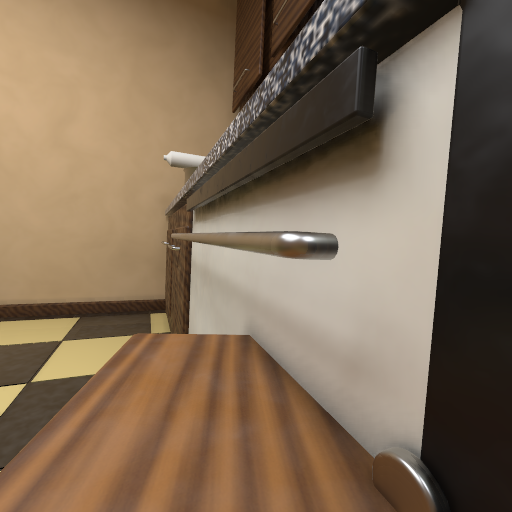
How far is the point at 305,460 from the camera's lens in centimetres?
21.2

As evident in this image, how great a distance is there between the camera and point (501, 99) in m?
0.14

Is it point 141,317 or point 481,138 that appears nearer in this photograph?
point 481,138

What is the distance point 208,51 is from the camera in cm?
249.2

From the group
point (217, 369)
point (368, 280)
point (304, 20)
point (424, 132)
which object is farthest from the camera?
point (304, 20)

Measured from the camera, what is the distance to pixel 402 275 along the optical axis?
198 mm

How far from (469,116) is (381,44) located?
130mm

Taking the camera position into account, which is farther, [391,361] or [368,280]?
[368,280]

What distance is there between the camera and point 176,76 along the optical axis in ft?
7.89

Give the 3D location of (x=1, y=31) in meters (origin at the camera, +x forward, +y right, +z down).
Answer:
(1.943, -1.850, -1.632)

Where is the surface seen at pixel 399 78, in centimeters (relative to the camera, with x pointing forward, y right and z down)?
(20.4, 11.0, -13.6)

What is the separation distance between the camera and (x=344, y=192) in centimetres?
25.9

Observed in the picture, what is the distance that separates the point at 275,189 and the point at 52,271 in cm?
245.0

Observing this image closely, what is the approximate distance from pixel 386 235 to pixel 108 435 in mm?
285

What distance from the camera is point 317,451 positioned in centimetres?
22.1

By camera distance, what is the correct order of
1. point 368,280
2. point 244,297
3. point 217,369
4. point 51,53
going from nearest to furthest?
1. point 368,280
2. point 217,369
3. point 244,297
4. point 51,53

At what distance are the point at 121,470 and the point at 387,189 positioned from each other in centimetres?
29.1

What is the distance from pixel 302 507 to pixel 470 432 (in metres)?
0.11

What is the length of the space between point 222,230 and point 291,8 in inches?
60.77

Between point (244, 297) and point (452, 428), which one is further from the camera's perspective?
point (244, 297)

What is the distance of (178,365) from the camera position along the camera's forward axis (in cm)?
35.6

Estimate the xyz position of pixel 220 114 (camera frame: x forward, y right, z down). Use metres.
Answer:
(2.577, -0.342, -1.365)

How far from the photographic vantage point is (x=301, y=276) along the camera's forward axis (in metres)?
0.33
